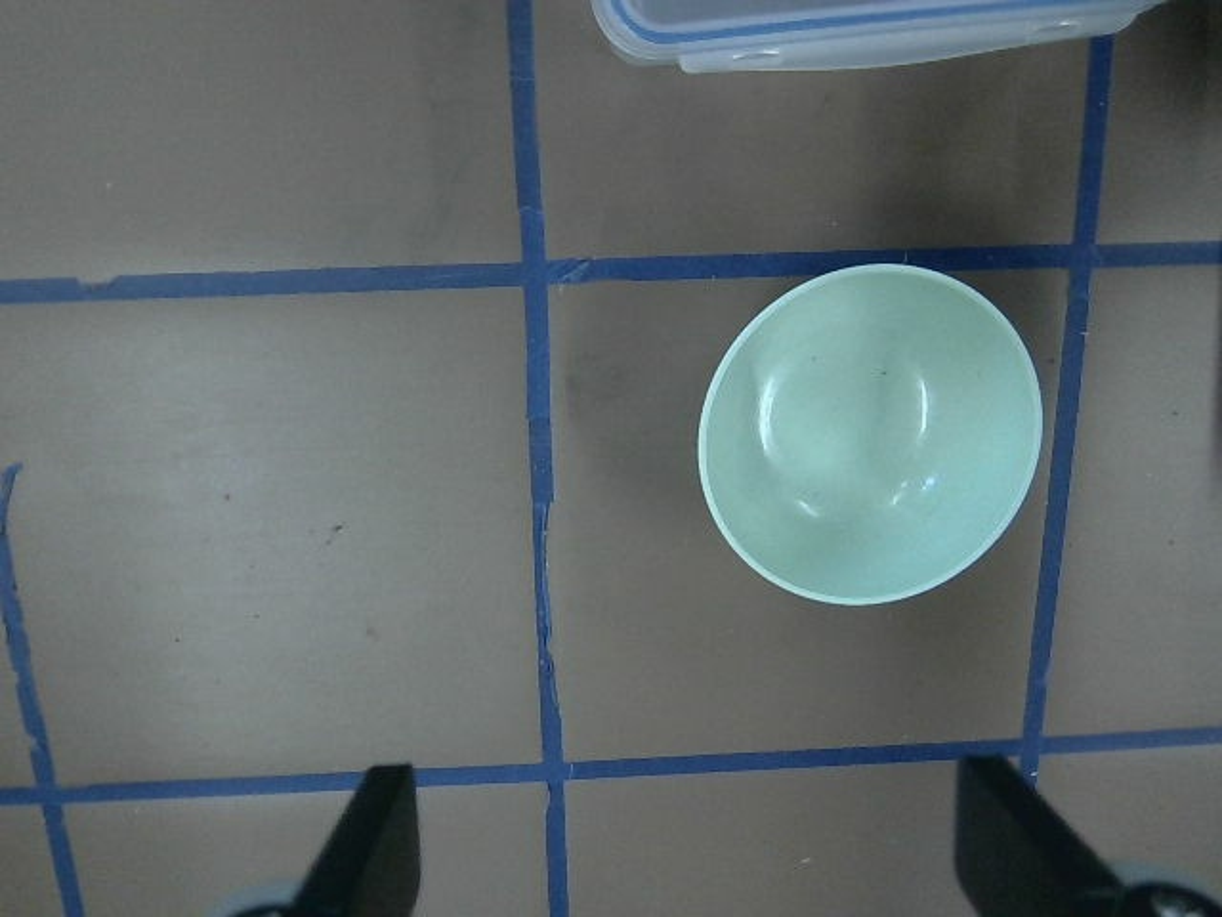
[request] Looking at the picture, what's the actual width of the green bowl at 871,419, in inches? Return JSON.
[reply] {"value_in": 5.3}
